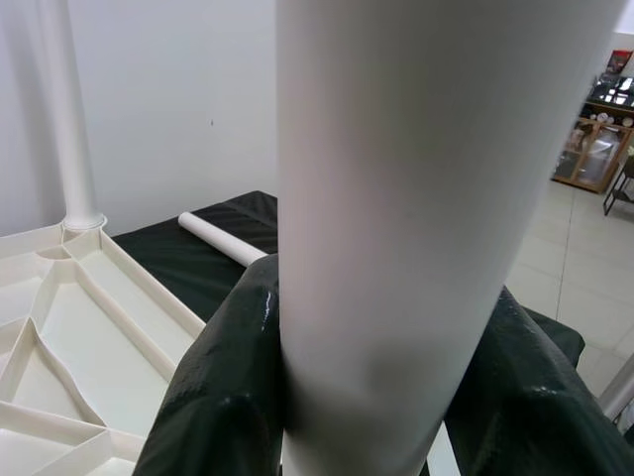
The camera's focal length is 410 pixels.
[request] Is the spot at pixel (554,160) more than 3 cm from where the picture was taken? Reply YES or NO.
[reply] YES
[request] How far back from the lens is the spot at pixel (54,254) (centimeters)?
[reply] Somewhere near 45.2 cm.
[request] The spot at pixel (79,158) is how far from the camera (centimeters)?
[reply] The spot at pixel (79,158) sits about 46.6 cm away.
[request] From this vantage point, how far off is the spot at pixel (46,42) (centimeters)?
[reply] 42.1 cm from the camera.
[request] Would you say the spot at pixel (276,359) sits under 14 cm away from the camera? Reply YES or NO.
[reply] YES
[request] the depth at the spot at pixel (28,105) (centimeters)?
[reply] Approximately 43.5 cm.
